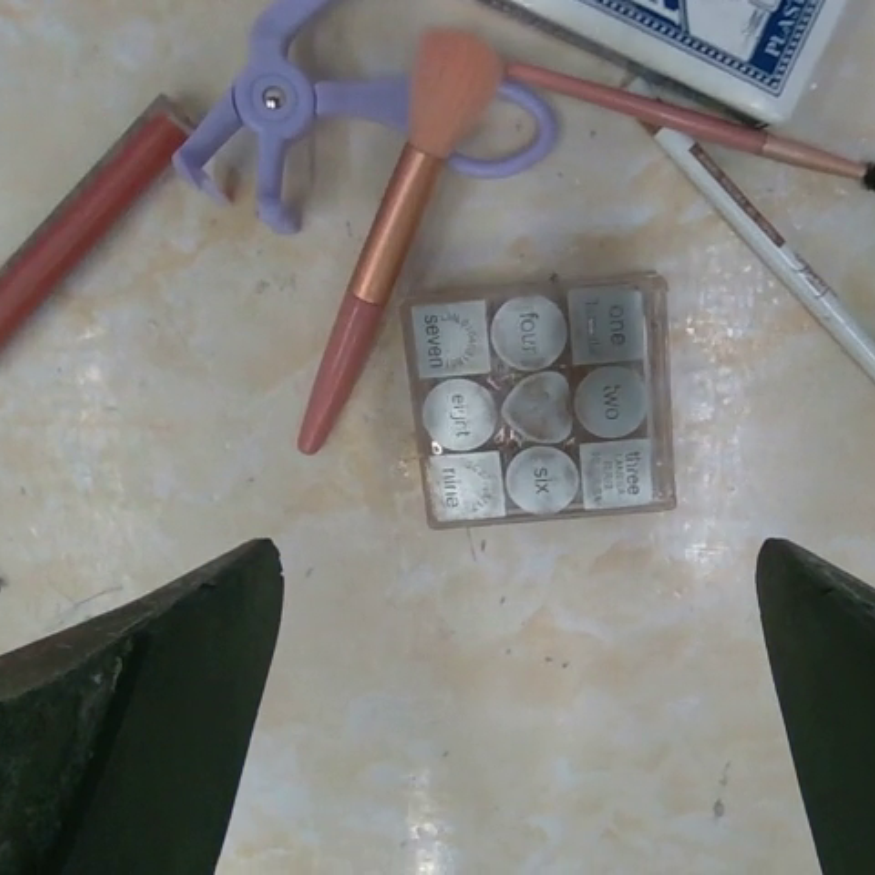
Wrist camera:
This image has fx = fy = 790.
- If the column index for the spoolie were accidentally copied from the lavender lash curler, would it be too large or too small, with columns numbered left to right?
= too small
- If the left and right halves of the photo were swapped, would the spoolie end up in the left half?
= yes
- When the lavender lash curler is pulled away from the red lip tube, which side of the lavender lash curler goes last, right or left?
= left
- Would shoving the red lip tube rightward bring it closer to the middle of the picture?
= yes
